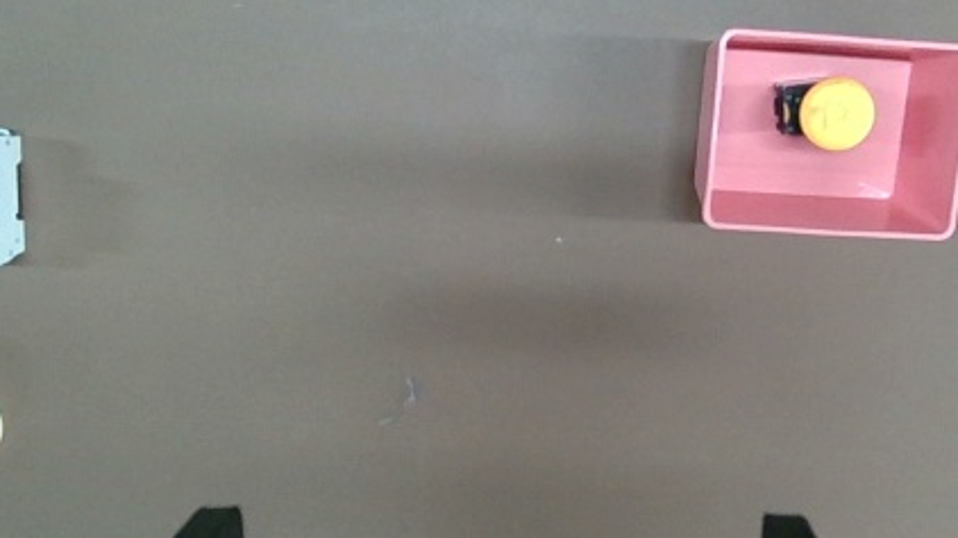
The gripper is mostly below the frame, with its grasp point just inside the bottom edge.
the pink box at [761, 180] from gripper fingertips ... 42.4 cm
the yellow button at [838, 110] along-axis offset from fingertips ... 30.7 cm
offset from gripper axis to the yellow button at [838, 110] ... right: 15.6 cm, then up: 8.1 cm
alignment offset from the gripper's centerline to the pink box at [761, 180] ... right: 13.7 cm, then up: 3.7 cm
